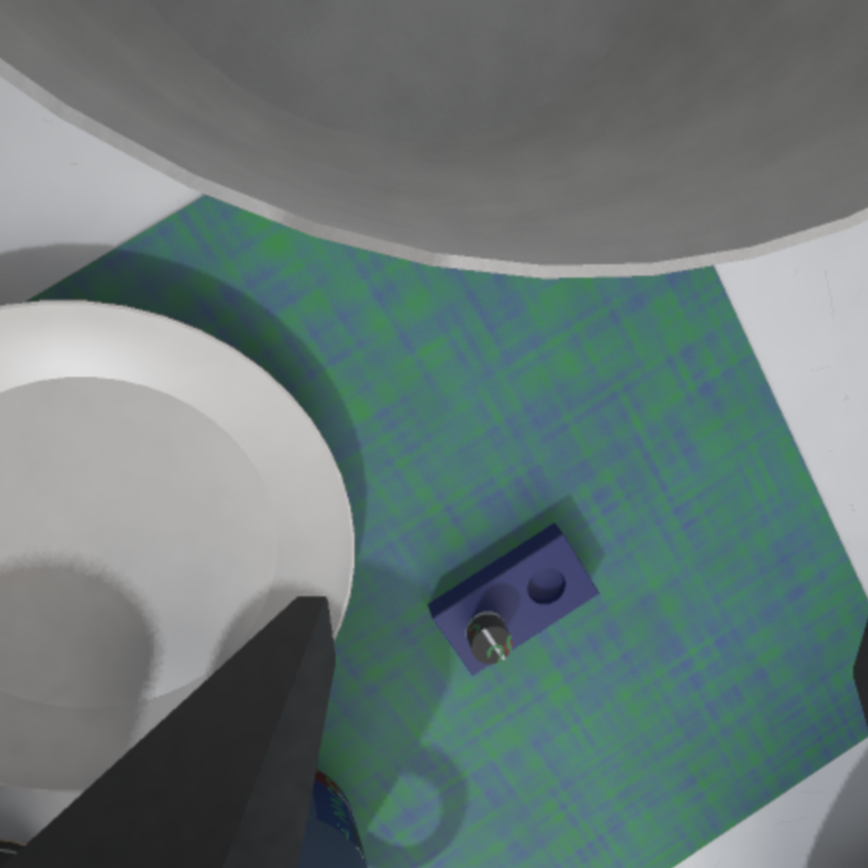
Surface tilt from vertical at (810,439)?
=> Approx. 90 degrees.
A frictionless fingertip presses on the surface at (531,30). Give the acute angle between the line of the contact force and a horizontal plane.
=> Approx. 90 degrees.
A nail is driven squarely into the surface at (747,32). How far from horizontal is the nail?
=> Approx. 8 degrees.
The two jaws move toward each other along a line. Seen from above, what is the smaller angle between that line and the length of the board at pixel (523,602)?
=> Approx. 31 degrees.
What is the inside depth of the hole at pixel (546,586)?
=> Approx. 0.2 inches.
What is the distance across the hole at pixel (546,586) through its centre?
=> Approx. 0.6 inches.
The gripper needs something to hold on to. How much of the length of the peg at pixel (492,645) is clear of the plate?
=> Approx. 0.5 inches.
